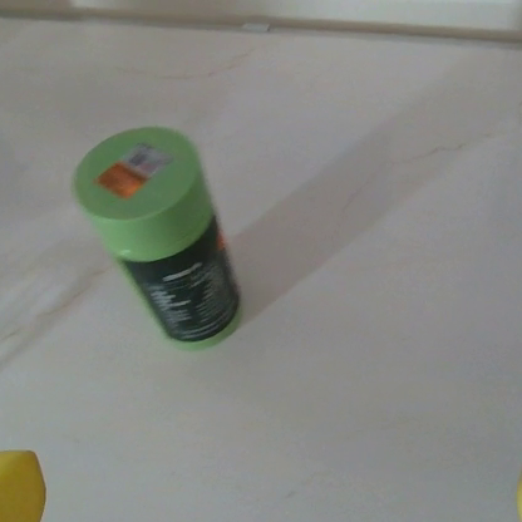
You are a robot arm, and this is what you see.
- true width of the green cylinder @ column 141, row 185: 4.4 cm
